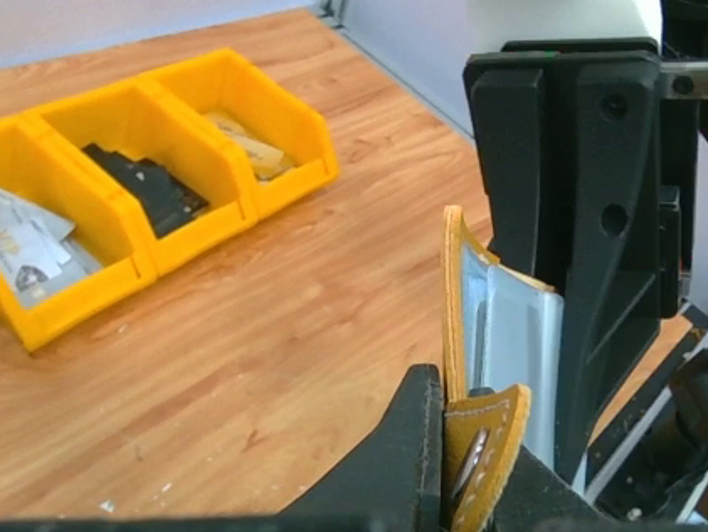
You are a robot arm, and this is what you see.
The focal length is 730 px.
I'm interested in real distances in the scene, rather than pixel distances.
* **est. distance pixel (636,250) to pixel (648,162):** 1.3 in
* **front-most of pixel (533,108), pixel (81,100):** Pixel (533,108)
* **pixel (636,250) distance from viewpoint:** 9.1 in
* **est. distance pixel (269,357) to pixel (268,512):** 5.7 in
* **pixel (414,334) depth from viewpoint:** 28.2 in
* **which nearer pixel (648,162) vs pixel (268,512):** Pixel (648,162)
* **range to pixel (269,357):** 25.9 in
